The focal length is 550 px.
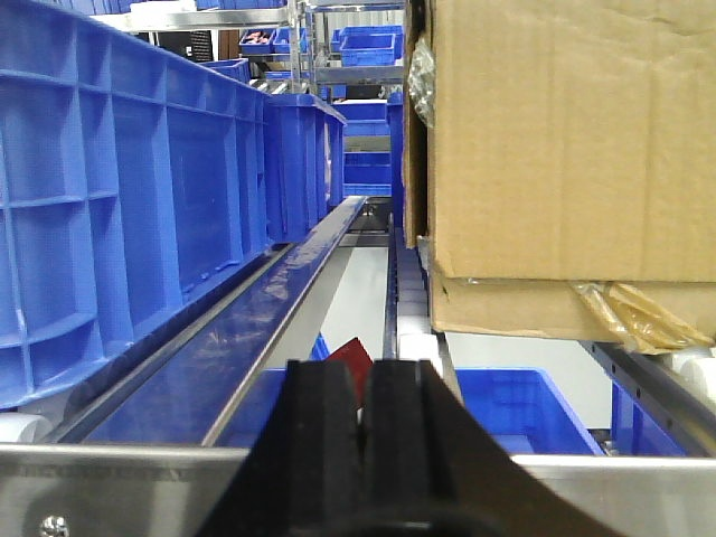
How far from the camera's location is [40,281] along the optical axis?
9.54 inches

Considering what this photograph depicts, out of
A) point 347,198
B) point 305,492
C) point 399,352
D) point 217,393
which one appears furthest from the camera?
point 347,198

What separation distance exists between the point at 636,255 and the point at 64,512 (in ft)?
0.878

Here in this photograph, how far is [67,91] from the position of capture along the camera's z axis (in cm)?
24.5

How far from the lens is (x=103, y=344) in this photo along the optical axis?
0.891 ft

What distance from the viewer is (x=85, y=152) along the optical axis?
259 mm

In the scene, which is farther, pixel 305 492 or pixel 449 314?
pixel 449 314

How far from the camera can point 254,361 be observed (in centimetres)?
29.2

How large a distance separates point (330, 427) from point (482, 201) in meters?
0.216

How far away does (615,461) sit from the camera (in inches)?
7.01

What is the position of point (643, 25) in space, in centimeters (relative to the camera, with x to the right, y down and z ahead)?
(13.4, -10.6, 26.1)

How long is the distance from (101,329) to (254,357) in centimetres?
7.6

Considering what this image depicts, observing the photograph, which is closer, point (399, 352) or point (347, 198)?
point (399, 352)

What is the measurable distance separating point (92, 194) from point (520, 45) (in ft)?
0.703

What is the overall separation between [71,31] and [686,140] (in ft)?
0.935

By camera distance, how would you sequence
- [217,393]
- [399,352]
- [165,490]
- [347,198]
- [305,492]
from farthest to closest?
[347,198] > [399,352] > [217,393] > [165,490] > [305,492]

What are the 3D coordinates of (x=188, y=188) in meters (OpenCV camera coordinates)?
(-0.114, -0.043, 0.381)

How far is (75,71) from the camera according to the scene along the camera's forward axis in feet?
0.814

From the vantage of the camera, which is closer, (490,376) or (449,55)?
(449,55)

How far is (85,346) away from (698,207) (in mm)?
298

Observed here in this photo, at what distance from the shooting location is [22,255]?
0.770ft

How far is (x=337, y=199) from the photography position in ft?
3.114

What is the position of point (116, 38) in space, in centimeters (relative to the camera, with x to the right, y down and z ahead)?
(-12.0, -10.7, 28.3)
